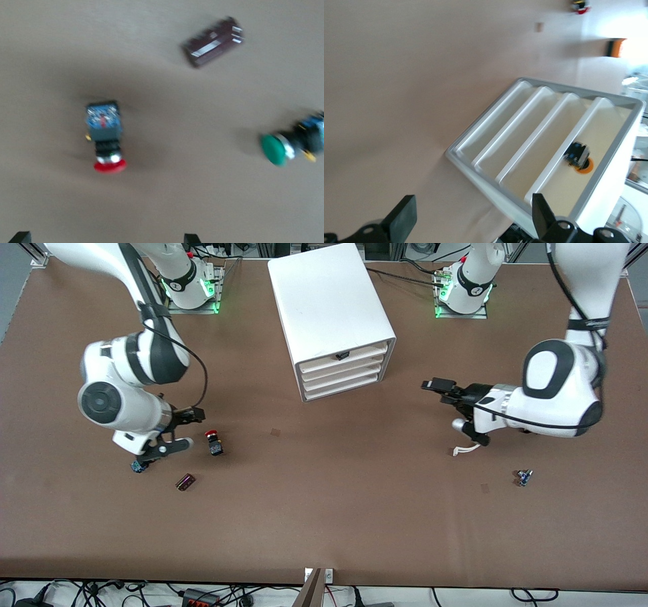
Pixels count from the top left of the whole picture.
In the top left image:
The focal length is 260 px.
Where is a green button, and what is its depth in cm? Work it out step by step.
Position in the image: (293, 143)
Endpoints: (295, 122), (311, 160)
Size in pixels = sqrt((311 - 295)**2 + (160 - 122)**2) = 41 px
Physical size ~ 4.6 cm
Depth = focal length * physical size / size in pixels = 260 * 4.6 / 41 = 29.2 cm
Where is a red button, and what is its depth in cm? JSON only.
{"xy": [104, 137], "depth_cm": 28.3}
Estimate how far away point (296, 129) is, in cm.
29.6
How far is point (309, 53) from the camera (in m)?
0.27
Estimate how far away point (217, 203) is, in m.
0.34
